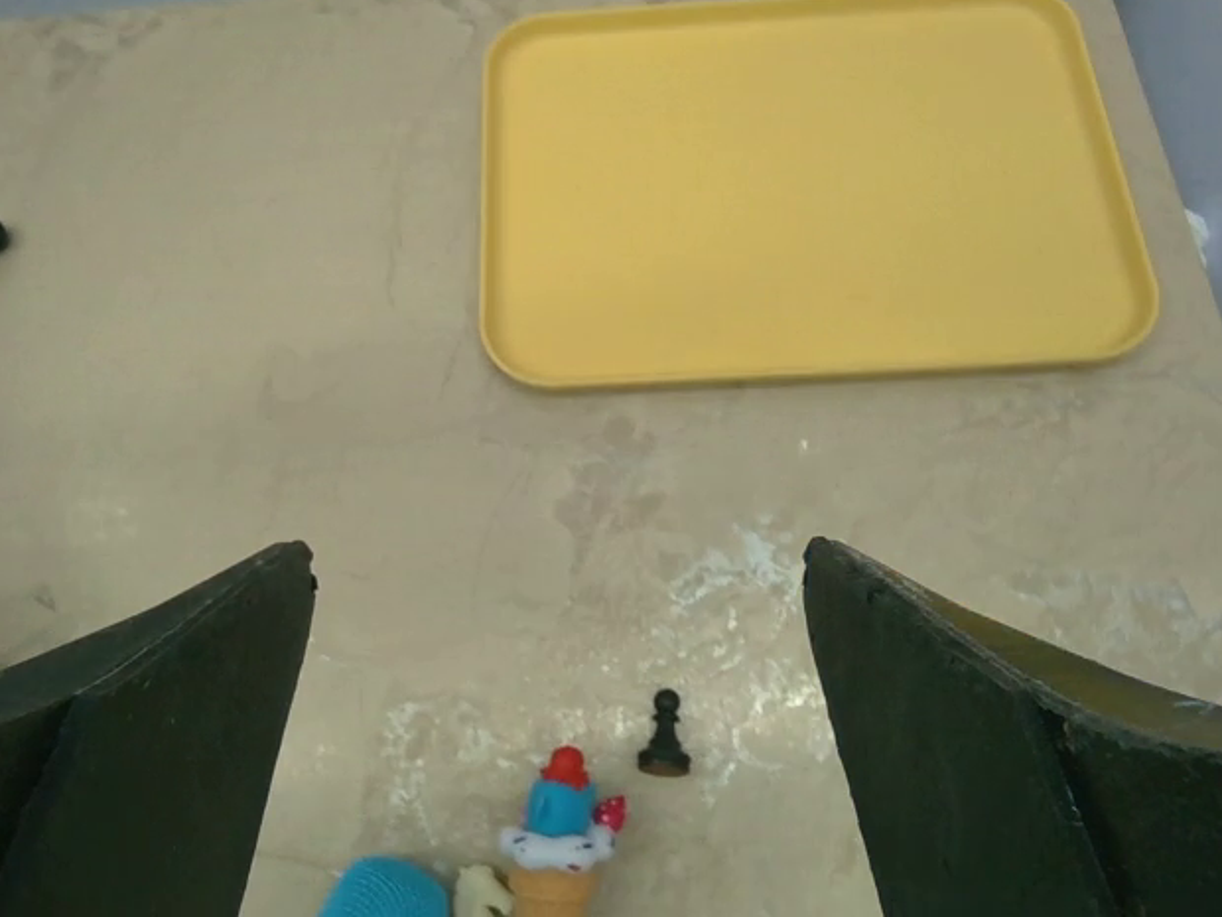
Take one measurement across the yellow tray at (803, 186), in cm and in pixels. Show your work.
Physical span: about 31.2 cm
Opposite edges: (484, 203), (1120, 168)
Apparent span = sqrt((1120 - 484)^2 + (203 - 168)^2) = 637 px
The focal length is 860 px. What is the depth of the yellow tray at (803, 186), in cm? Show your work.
Distance = focal length * physical span / apparent span = 860 * 31.2 / 637 = 42.1 cm
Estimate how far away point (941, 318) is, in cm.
39.7
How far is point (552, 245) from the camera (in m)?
0.426
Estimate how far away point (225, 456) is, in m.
0.404
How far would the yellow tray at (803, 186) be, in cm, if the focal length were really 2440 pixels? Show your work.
Distance = focal length * physical span / apparent span = 2440 * 31.2 / 637 = 119.5 cm
